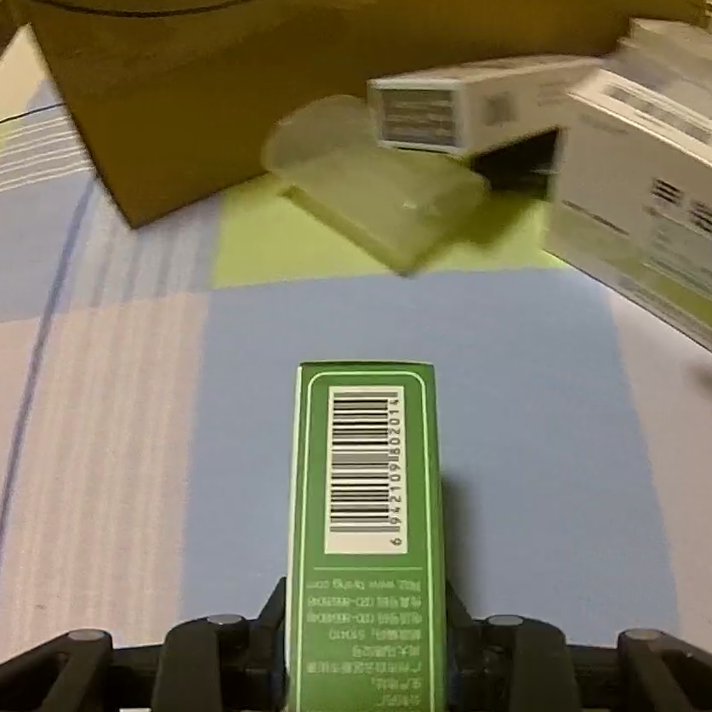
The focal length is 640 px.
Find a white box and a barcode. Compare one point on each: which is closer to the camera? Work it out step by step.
White box: at (648, 177), depth: about 16.8 cm
Barcode: at (365, 458), depth: about 12.5 cm
Compare the depths: 12.5 < 16.8
Closer to the camera: barcode
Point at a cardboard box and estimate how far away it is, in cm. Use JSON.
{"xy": [185, 27], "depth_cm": 18.0}
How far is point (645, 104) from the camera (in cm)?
16.2
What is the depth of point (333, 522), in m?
0.12
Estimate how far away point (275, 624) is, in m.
0.12
